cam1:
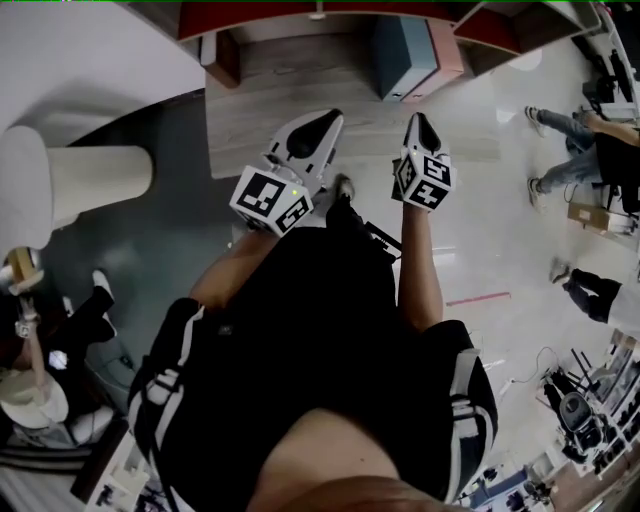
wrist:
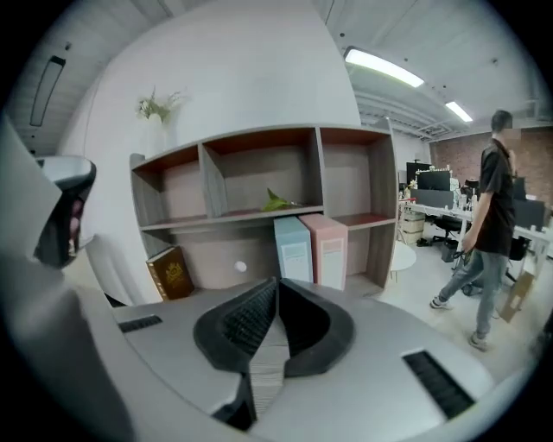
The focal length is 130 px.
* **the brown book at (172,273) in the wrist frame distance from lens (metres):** 0.386
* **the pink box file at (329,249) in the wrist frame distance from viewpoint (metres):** 0.213
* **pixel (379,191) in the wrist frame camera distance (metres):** 0.391
